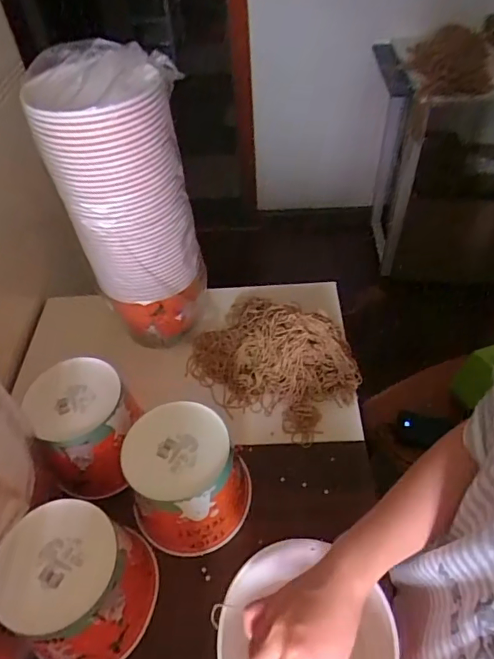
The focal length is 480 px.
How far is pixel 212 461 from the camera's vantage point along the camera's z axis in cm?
57.1

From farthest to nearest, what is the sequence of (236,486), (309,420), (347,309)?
(347,309) > (309,420) > (236,486)

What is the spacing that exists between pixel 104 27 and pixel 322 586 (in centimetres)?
67.9

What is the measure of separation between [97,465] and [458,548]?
1.495 ft

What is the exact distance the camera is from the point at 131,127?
22.67 inches

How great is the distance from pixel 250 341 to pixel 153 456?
0.285 meters

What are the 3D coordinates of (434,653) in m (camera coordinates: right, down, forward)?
(0.154, 0.266, 0.392)

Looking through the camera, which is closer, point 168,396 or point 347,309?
point 168,396

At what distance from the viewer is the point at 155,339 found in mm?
846

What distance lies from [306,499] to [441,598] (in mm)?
275

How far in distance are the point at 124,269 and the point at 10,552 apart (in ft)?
1.258

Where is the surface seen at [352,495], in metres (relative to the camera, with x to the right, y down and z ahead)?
(0.147, 0.232, 0.667)

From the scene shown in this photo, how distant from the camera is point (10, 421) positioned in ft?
1.755

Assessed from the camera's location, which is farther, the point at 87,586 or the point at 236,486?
the point at 236,486

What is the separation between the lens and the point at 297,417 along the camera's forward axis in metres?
0.748

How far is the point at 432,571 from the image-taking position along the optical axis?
413 millimetres

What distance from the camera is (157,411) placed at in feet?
1.984

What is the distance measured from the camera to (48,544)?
1.702ft

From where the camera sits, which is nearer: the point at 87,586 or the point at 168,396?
the point at 87,586

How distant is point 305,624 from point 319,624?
11mm

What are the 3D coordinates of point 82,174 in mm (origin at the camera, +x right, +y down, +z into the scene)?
(-208, -196, 604)

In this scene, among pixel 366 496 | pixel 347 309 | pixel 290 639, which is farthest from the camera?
pixel 347 309

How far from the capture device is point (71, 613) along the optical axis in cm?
46.5
